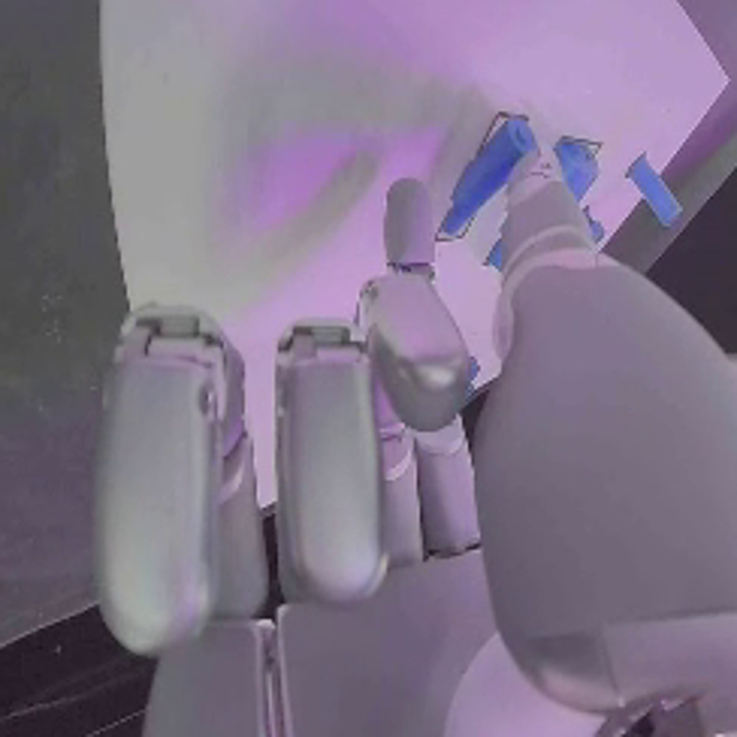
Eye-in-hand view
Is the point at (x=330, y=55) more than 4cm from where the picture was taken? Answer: Yes.
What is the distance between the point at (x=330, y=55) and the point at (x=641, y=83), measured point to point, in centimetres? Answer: Best guess: 17.1cm.
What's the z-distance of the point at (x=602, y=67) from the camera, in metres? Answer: Looks like 0.135m.
